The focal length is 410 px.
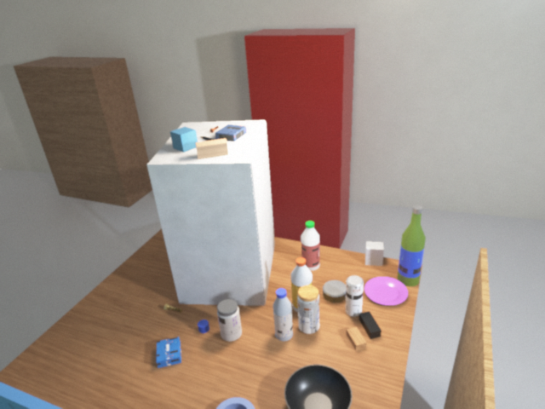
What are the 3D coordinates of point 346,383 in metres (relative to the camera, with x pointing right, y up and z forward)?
(0.192, -0.468, 1.078)

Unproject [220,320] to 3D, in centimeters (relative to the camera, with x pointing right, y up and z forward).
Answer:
(-15.9, -35.2, 125.0)

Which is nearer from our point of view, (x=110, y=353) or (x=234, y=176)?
(x=234, y=176)

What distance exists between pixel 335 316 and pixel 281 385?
309 millimetres

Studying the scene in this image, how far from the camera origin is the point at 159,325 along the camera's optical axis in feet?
4.48

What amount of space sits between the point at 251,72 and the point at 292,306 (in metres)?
1.79

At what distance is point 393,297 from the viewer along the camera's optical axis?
4.601ft

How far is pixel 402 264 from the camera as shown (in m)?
1.43

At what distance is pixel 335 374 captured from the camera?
110.8 cm

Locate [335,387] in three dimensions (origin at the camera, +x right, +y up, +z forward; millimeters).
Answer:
(167, -488, 1104)

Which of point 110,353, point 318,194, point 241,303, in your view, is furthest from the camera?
point 318,194

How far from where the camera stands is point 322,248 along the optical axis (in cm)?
167.8

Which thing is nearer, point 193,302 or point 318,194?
point 193,302

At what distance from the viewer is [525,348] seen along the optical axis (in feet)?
7.40

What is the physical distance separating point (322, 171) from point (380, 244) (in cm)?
136.6

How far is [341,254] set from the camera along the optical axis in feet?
5.37

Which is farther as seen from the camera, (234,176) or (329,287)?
(329,287)

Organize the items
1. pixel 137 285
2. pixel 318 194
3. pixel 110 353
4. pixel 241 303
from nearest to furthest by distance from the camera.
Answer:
pixel 110 353 < pixel 241 303 < pixel 137 285 < pixel 318 194

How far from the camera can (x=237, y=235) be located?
4.190ft

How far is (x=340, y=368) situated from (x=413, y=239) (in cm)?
47.9

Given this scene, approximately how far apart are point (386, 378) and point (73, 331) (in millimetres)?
997

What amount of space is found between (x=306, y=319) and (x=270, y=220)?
44.5 centimetres

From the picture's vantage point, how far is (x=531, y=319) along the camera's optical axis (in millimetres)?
2435
